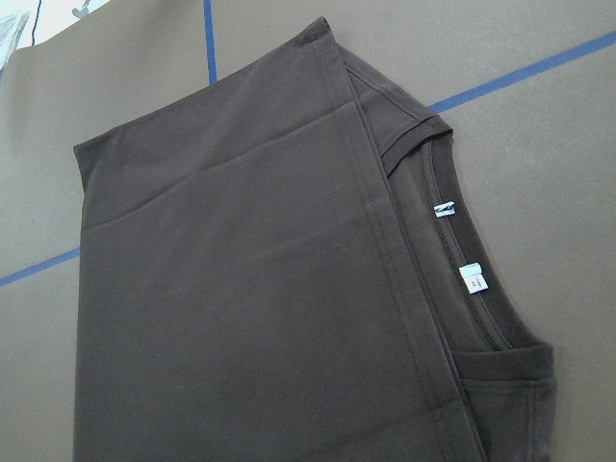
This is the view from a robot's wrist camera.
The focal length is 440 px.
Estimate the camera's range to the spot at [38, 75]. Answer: 65.8 cm.
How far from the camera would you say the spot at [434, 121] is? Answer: 34.9 cm.
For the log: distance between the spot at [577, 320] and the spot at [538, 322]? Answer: 2.1 cm.
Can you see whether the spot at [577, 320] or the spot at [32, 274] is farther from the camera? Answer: The spot at [32, 274].
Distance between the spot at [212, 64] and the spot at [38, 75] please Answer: 33.7 cm.
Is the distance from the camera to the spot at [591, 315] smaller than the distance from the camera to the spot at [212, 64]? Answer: Yes.
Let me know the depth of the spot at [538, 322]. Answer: 27.1 cm.
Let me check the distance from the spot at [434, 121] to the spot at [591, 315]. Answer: 17.5 cm.
